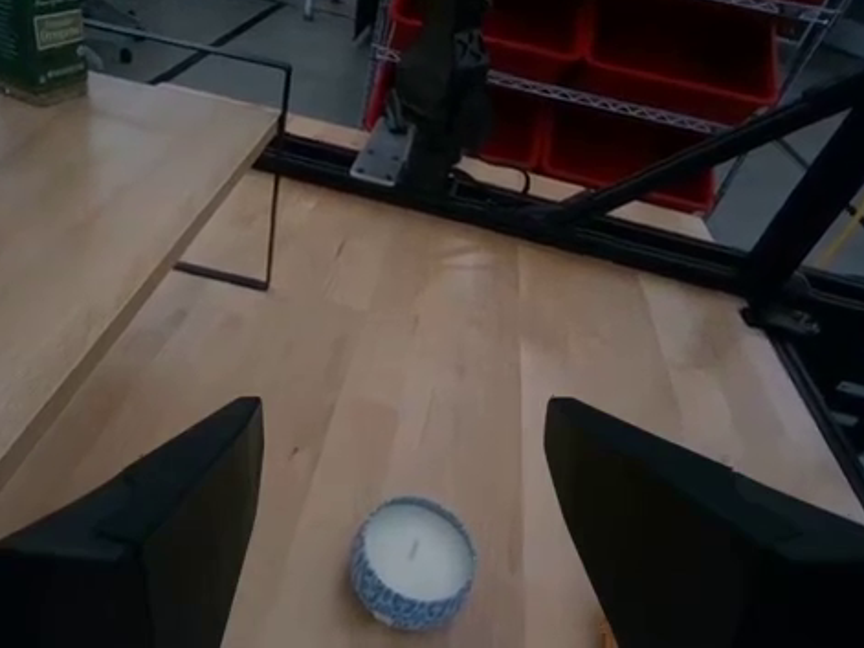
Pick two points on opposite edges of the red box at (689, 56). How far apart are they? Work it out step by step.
Physical span ≈ 52.9 cm
Edges: (594, 36), (777, 76)
Span in the image = √((777 − 594)² + (76 − 36)²) = 187 px
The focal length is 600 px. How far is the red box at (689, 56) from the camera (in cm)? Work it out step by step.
Distance from the camera = focal length × physical span / span in the image = 600 × 52.9 / 187 = 169.7 cm
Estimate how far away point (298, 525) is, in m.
0.332
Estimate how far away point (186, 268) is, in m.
0.493
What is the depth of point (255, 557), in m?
0.313
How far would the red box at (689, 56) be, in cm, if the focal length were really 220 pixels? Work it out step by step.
Distance from the camera = focal length × physical span / span in the image = 220 × 52.9 / 187 = 62.2 cm
